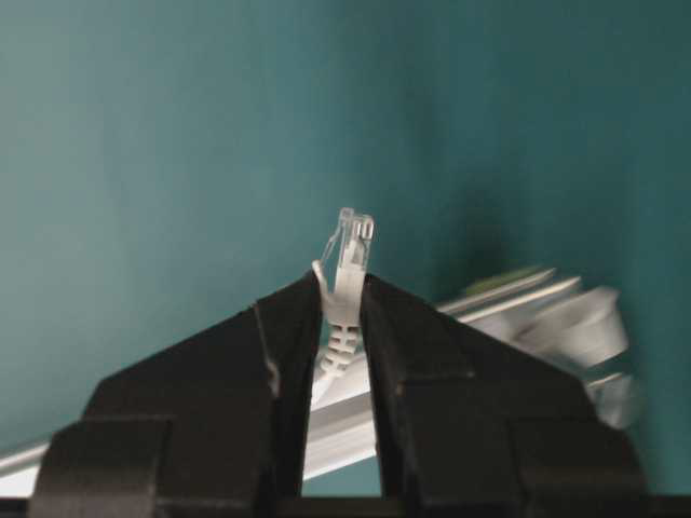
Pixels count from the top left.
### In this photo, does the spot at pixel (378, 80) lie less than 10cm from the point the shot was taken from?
no

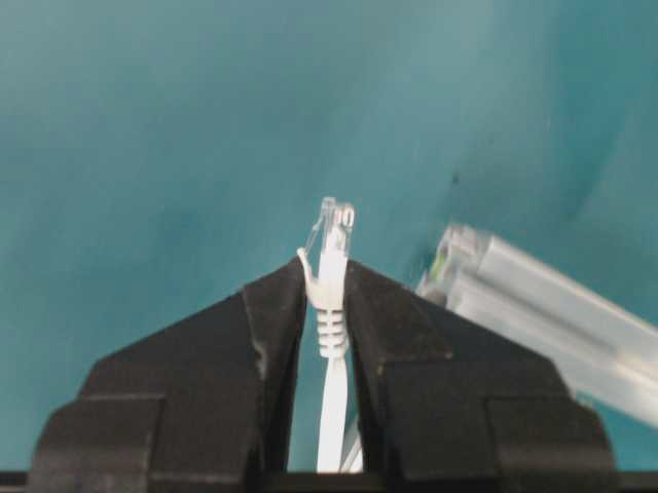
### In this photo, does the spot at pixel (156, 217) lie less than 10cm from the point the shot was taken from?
no

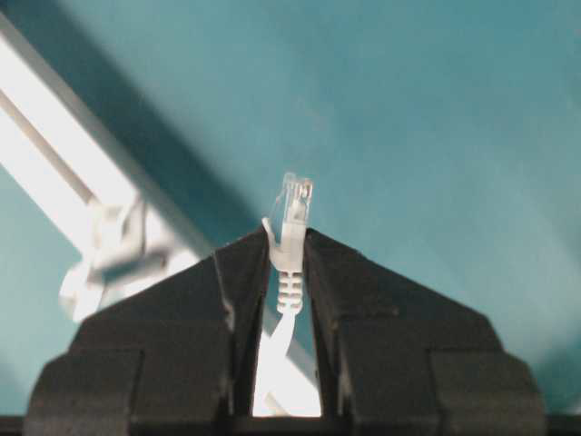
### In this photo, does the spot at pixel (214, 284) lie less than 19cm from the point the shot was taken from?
yes

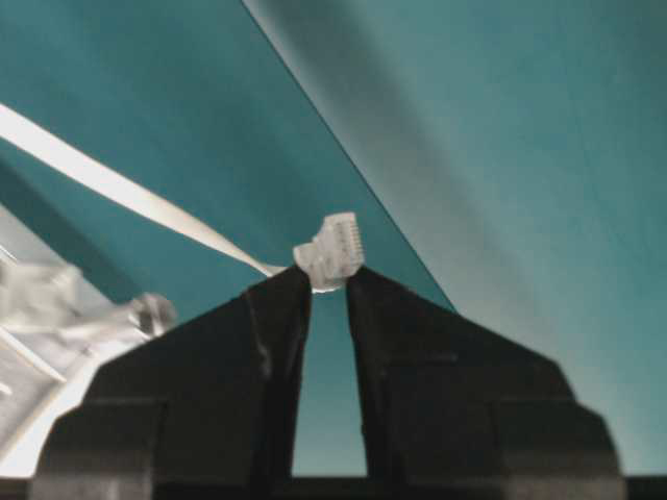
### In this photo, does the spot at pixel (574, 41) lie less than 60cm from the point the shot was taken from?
yes

